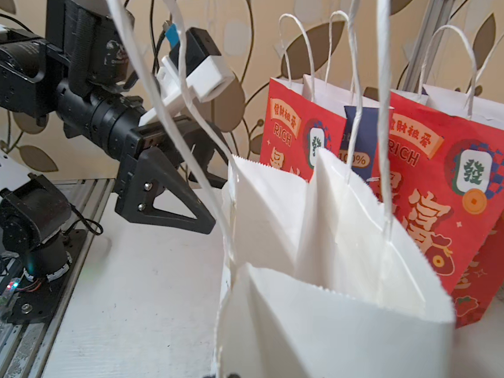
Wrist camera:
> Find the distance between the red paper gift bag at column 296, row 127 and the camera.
~41.1 centimeters
